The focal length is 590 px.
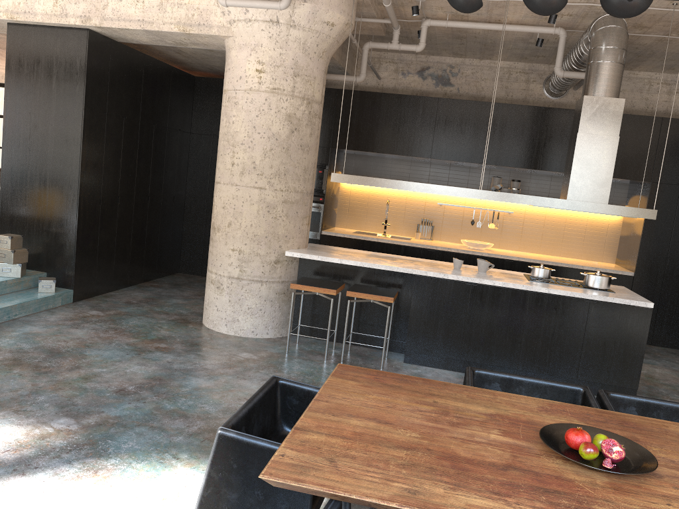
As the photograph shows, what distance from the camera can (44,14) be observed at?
20.5ft

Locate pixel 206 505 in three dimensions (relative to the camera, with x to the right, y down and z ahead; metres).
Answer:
(-0.52, 0.98, 2.29)

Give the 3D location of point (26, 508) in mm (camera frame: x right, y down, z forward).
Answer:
(-1500, 1220, 2821)

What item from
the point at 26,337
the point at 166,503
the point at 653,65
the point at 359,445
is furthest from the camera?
the point at 653,65

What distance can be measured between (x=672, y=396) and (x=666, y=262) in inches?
105

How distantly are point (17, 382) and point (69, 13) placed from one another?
3977mm

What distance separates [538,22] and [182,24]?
400cm

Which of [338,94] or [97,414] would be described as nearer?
[97,414]

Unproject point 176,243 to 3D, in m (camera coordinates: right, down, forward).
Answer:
(-2.50, -0.17, 8.99)

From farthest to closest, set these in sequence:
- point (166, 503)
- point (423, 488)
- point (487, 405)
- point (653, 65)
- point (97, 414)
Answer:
1. point (653, 65)
2. point (97, 414)
3. point (166, 503)
4. point (487, 405)
5. point (423, 488)

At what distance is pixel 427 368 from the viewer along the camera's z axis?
5767 mm

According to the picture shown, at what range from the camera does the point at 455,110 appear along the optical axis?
817cm

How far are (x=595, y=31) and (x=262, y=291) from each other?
4133mm

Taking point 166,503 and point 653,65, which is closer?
point 166,503

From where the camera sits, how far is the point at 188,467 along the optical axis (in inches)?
133

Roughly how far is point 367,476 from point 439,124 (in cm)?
688

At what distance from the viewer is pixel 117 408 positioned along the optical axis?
405cm

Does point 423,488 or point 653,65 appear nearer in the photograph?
point 423,488

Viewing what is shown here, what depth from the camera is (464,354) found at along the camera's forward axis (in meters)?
5.73

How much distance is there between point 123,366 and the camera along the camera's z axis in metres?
4.86

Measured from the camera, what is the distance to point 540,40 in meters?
6.90

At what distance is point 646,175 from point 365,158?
4056mm

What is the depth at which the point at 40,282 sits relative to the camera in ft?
20.8
